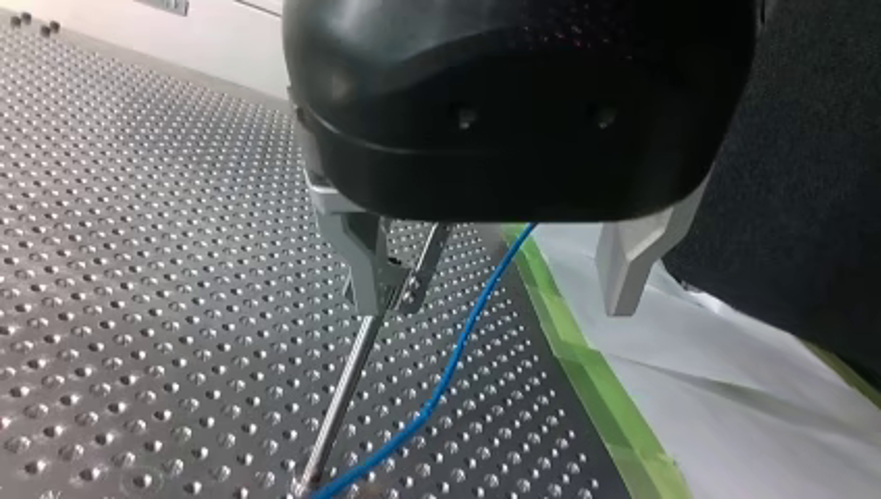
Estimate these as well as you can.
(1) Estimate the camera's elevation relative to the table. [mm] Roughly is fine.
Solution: The camera is at 229mm.
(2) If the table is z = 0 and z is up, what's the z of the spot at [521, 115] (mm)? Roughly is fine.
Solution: Its height is 216mm.
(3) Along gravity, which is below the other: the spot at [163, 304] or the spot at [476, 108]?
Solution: It's the spot at [163, 304].
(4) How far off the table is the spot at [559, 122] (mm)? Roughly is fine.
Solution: It's 216mm up.
